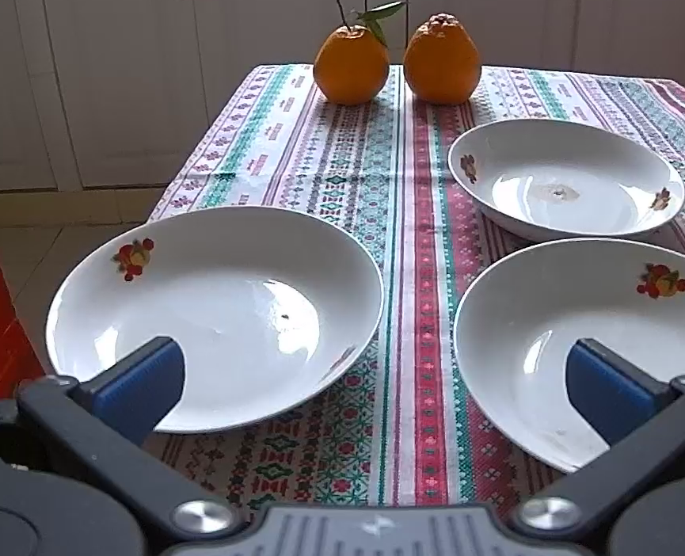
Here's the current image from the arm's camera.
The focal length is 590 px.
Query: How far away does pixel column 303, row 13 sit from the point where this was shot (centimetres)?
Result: 114.0
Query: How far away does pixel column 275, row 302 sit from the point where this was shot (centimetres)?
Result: 33.9
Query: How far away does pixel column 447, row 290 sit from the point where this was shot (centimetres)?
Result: 35.1
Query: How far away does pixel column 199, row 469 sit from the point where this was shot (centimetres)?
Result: 25.1
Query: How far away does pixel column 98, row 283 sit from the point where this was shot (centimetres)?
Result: 32.8
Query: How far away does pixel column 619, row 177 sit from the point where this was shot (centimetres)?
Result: 43.4
